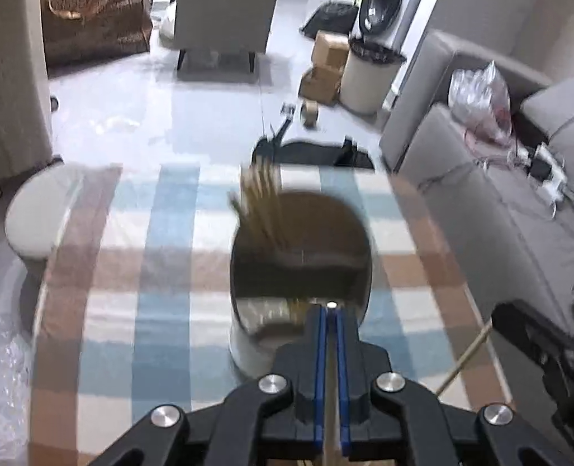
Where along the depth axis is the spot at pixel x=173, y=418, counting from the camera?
about 6.6 cm
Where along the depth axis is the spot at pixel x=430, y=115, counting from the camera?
about 89.5 cm
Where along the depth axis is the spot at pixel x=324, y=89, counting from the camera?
about 138.3 cm
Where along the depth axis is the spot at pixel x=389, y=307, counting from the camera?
about 42.6 cm
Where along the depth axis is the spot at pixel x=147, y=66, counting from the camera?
about 143.2 cm
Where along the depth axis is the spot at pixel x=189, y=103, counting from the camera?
about 127.5 cm
